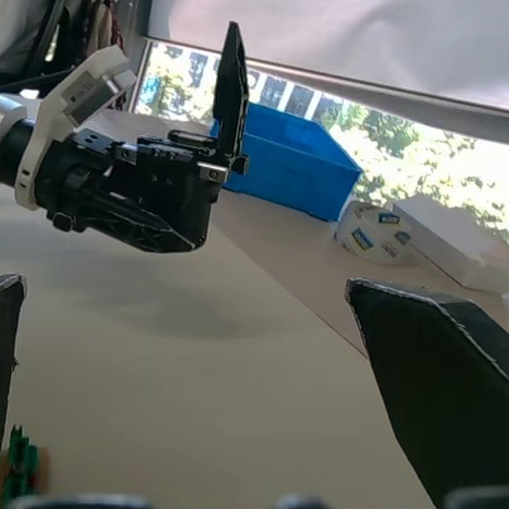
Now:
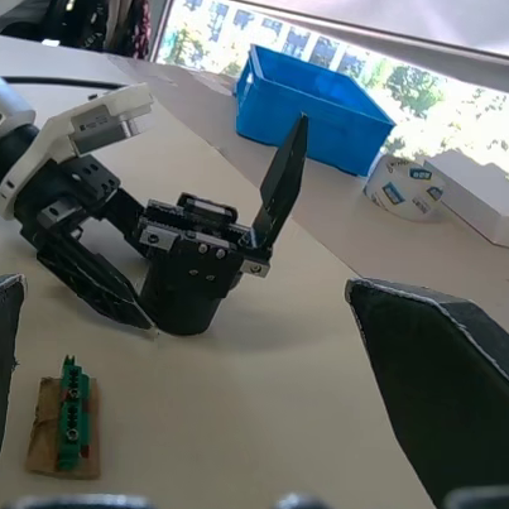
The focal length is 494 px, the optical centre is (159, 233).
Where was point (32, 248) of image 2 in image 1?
out of view
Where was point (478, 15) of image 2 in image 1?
[438, 64]
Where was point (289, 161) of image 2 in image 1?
moved
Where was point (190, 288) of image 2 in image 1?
moved
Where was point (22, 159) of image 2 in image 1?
moved
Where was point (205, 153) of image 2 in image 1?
hidden
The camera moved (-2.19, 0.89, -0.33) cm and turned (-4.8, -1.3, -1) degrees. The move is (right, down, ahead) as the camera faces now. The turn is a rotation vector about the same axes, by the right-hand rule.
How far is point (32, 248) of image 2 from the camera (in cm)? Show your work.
In image 1: out of view, so can't triangulate
Depth ≈ 31.1 cm
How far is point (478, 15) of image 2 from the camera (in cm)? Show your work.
In image 1: (438, 64)
Lens distortion: too large to triangulate
Depth ≈ 80.2 cm
